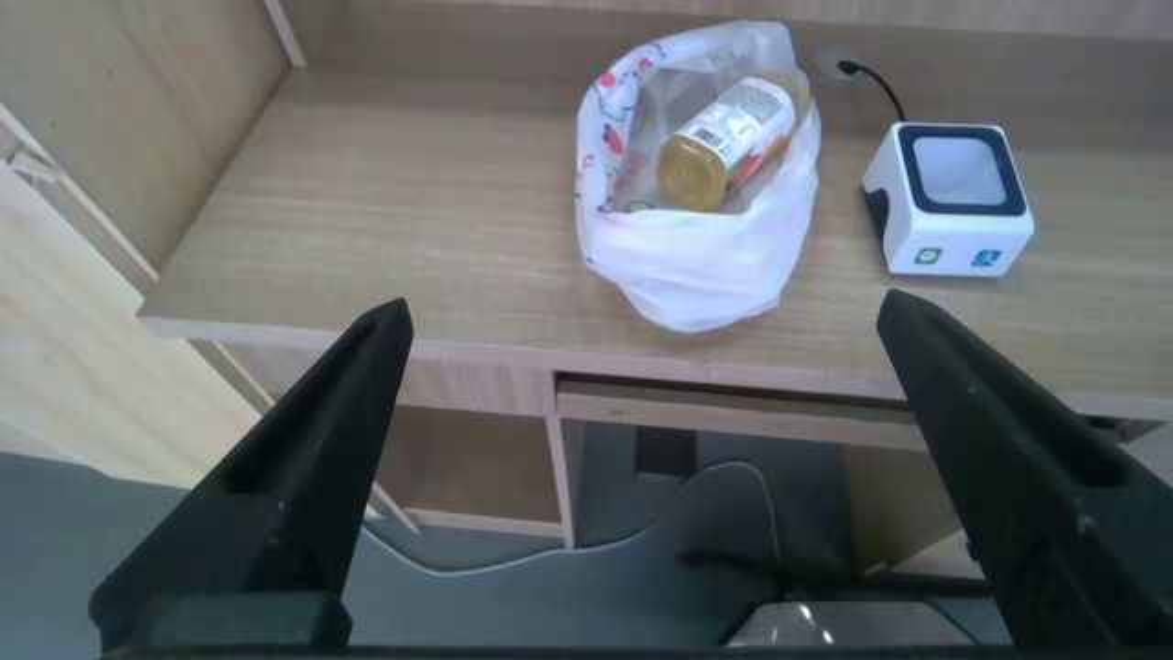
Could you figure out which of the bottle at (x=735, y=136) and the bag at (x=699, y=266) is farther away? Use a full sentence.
Of the bottle at (x=735, y=136) and the bag at (x=699, y=266), the more distant from the viewpoint is the bottle.
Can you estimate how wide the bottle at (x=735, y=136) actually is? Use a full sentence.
To fit around the bottle at (x=735, y=136), the fingers should spread 6.7 centimetres.
